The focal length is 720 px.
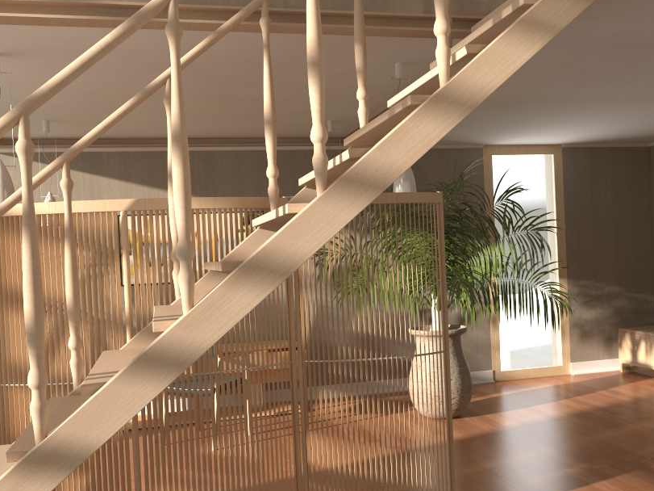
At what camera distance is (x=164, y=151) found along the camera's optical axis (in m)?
6.52

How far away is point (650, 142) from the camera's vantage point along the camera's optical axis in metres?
7.58

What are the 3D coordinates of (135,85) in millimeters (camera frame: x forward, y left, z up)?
(4532, 1199, 999)

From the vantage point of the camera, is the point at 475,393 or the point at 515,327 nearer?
the point at 475,393

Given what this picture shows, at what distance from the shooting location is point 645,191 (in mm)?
7668

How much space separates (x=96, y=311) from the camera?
309cm

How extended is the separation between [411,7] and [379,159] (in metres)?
1.47

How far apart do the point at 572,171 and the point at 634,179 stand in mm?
741

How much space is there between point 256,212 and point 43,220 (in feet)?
2.99

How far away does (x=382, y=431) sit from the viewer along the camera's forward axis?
5406 mm

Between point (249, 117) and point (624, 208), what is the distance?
428 cm

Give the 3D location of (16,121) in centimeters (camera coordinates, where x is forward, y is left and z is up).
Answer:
(201, 86, 34)

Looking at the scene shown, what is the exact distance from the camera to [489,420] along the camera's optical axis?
18.3 ft

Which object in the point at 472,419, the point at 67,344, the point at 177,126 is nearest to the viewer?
the point at 177,126

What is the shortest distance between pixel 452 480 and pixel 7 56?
316cm

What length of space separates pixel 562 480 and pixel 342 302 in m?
1.83

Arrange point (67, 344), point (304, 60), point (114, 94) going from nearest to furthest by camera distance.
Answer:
point (67, 344), point (304, 60), point (114, 94)

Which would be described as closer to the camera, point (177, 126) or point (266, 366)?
point (177, 126)

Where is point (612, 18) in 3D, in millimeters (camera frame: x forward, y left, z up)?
(3343, -1331, 1057)

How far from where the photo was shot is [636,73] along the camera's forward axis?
14.6 feet

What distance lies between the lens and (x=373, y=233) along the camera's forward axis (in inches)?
274

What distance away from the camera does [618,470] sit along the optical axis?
419 cm
